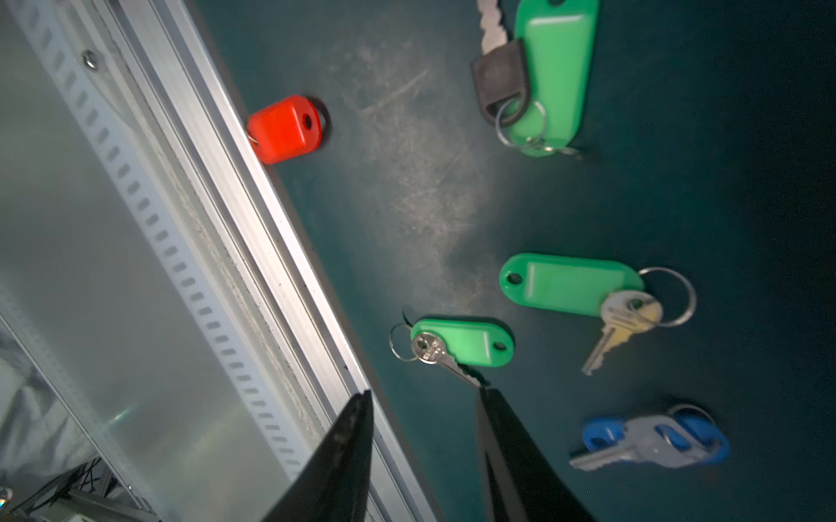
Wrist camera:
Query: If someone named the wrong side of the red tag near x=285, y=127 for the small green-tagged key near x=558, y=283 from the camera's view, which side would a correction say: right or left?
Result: Right
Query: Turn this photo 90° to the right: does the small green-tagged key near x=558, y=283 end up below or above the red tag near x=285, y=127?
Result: Below
